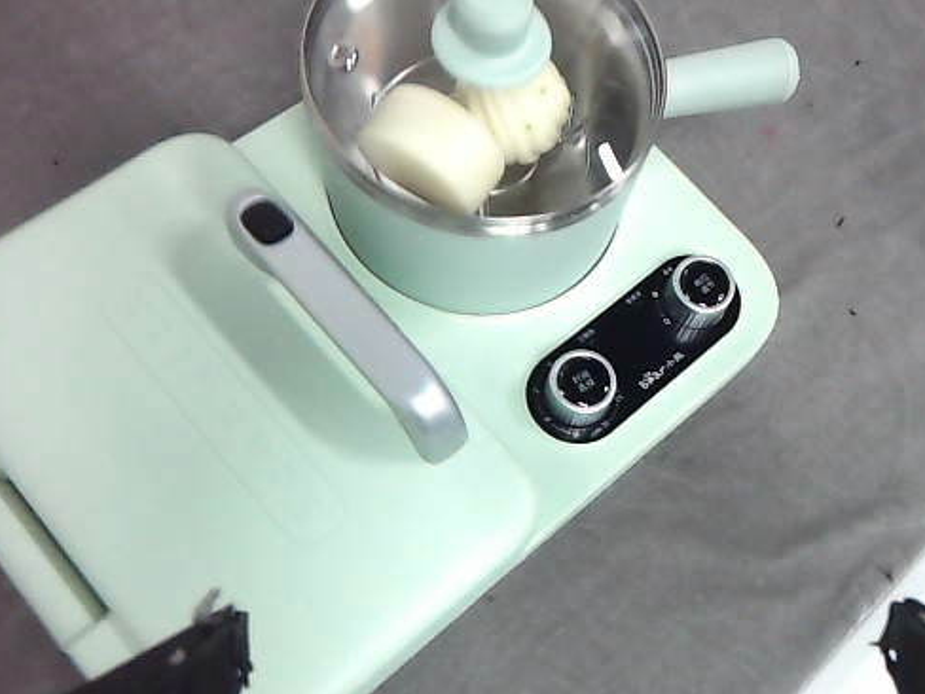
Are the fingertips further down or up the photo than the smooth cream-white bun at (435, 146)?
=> down
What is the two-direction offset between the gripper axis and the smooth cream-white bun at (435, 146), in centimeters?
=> left by 5.9 cm and up by 5.3 cm
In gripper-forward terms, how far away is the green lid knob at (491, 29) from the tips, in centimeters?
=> 26.6 cm
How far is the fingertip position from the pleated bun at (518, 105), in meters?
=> 0.302 m
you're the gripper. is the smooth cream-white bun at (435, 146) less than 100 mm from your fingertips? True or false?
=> false
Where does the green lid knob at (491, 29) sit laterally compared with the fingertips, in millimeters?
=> left by 31 mm
